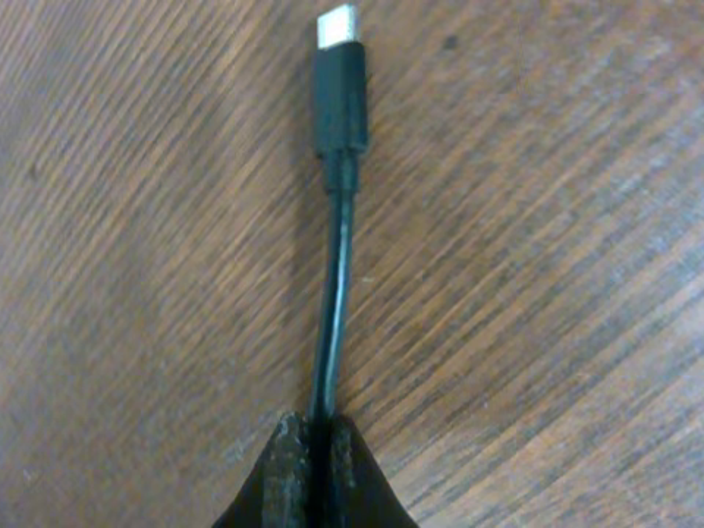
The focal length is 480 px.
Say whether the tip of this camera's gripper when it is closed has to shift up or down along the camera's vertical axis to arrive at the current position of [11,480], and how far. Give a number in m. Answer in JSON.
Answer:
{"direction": "down", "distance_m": 0.028}

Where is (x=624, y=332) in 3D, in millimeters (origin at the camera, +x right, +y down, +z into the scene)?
(49, 12, 88)

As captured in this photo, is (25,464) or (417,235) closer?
(417,235)

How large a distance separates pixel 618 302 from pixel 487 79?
47 millimetres

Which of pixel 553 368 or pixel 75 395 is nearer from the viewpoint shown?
pixel 553 368

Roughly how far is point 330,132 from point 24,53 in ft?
0.289

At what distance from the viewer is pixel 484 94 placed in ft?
0.294

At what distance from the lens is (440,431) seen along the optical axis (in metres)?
0.098

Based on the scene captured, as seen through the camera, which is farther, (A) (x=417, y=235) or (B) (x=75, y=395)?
(B) (x=75, y=395)

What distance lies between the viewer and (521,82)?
0.288 ft

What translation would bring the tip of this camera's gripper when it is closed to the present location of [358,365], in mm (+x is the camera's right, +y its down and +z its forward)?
(7, -13, 6)

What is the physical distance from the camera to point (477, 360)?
0.312 ft

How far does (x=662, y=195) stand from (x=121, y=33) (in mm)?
118

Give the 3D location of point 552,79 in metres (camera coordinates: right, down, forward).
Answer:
(0.036, -0.033, 0.087)

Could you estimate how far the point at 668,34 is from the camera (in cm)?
8.2

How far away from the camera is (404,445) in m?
0.100

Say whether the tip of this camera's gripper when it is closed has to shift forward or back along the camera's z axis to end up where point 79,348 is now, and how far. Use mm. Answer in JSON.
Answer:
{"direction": "forward", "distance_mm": 25}

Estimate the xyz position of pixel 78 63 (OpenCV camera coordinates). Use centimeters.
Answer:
(-6.7, -4.9, 11.1)

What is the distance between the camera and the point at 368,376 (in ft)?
0.330

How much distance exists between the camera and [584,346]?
0.090 meters

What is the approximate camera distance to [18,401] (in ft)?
0.415

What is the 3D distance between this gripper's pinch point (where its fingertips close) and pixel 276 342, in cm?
2.3

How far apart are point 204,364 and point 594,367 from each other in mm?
82

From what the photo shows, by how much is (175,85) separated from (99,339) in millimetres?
66
